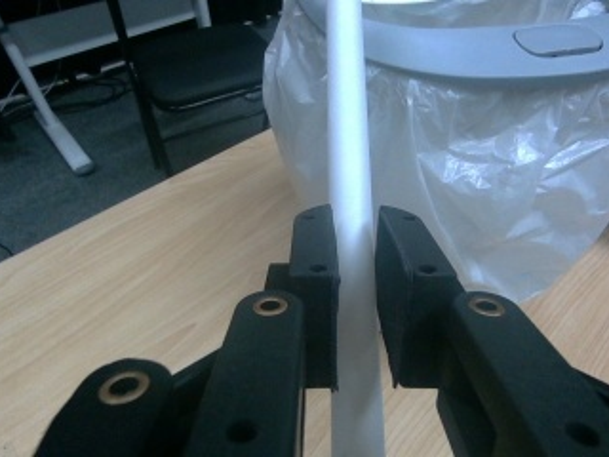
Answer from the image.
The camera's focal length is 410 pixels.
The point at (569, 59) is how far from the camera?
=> About 0.174 m
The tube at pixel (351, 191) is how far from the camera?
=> About 0.113 m
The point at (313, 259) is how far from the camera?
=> About 0.081 m
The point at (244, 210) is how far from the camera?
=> About 0.469 m
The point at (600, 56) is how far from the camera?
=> About 0.177 m
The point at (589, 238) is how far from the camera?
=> About 0.247 m
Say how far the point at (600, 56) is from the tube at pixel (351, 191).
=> About 0.149 m
